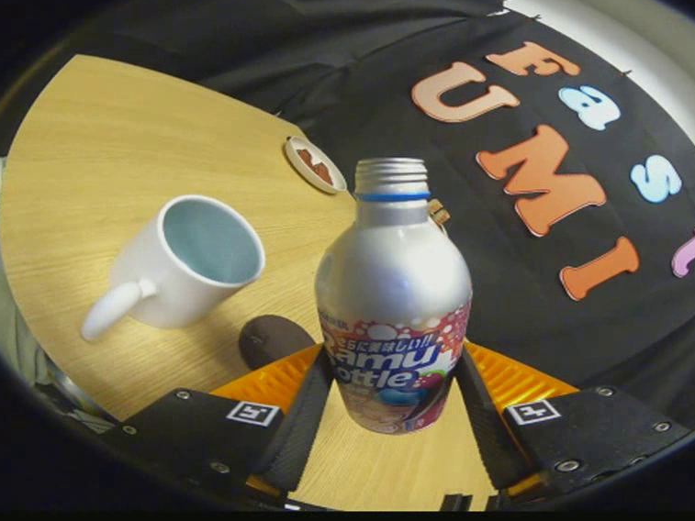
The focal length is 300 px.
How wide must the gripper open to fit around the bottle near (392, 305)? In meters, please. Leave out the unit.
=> 0.064
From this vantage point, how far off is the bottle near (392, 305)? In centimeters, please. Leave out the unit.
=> 10.3
